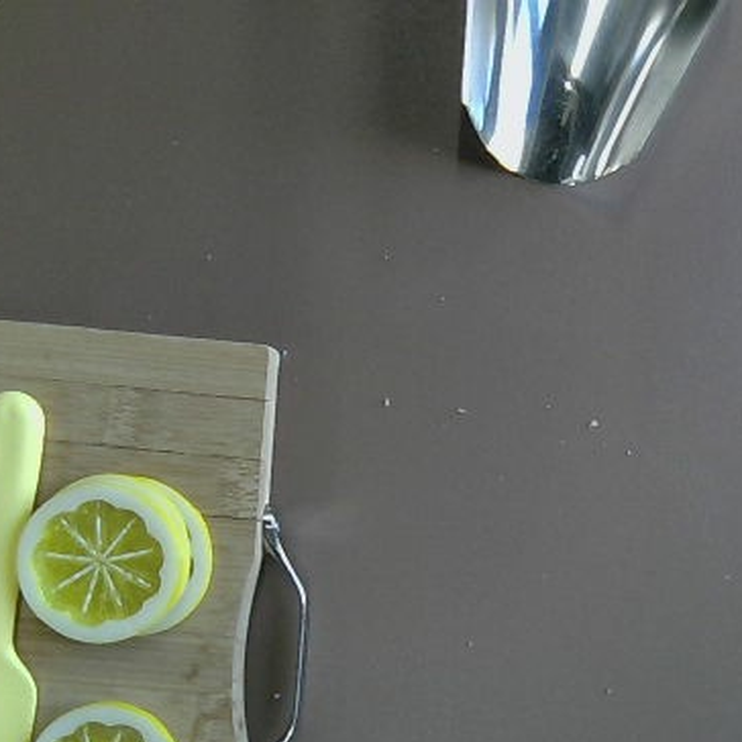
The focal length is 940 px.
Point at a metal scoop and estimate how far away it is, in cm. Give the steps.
Location: (575, 72)
Edges: (461, 92), (673, 92)
Size in pixels = 673 - 461 = 212 px
True size ≈ 7.7 cm
Distance from the camera = focal length · true size / size in pixels = 940 · 7.7 / 212 = 34.1 cm
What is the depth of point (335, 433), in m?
0.364
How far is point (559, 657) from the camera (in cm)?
37.3
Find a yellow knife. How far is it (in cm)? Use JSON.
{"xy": [3, 612], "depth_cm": 34.1}
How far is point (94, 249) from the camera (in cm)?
35.7
